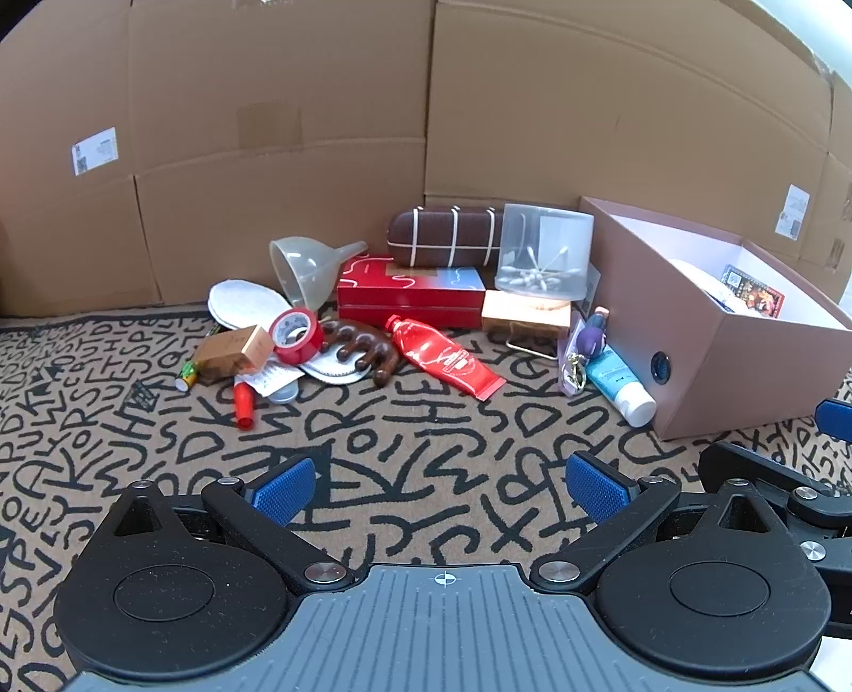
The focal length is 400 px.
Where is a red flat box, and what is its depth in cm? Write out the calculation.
Position in the image: (410, 293)
Edge pixels: (336, 285), (482, 304)
Apparent size = √((482 - 336)² + (304 - 285)²) = 147 px
True size ≈ 14.0 cm
Distance = focal length × true size / apparent size = 400 × 14.0 / 147 = 38.1 cm
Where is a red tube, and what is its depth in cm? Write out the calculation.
Position in the image: (446, 358)
Edge pixels: (386, 323), (495, 391)
Apparent size = √((495 - 386)² + (391 - 323)²) = 128 px
True size ≈ 11.5 cm
Distance = focal length × true size / apparent size = 400 × 11.5 / 128 = 35.9 cm
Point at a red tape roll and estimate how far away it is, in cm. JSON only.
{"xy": [296, 336], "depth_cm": 33.2}
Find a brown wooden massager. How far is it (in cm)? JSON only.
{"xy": [381, 351], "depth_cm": 34.6}
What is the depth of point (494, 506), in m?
0.233
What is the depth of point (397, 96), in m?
0.340
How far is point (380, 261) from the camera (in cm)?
42.2
